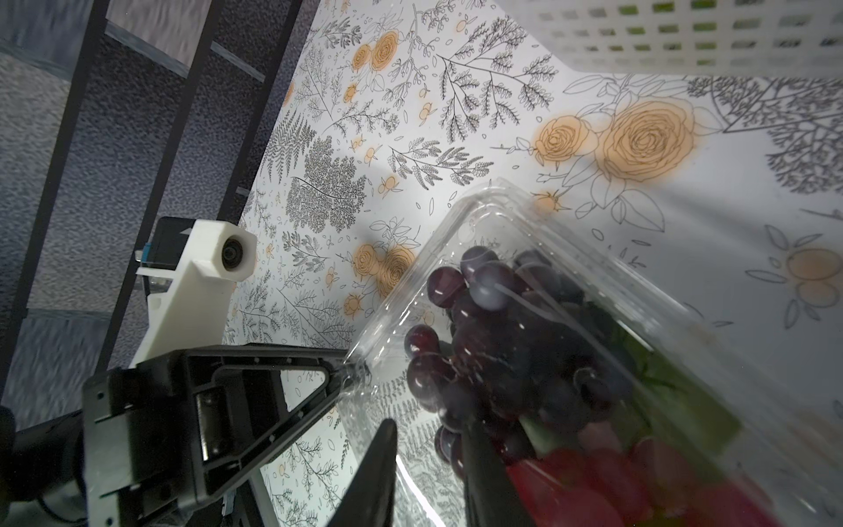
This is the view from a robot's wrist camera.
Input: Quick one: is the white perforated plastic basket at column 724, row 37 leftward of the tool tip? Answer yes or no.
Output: no
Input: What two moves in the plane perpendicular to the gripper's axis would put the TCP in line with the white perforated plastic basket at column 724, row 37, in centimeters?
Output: right: 10.6 and up: 10.9
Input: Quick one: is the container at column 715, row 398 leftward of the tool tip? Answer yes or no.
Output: no
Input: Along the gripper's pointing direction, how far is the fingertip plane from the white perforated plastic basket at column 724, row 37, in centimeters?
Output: 6.6
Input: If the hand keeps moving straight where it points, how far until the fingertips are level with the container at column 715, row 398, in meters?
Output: 0.023
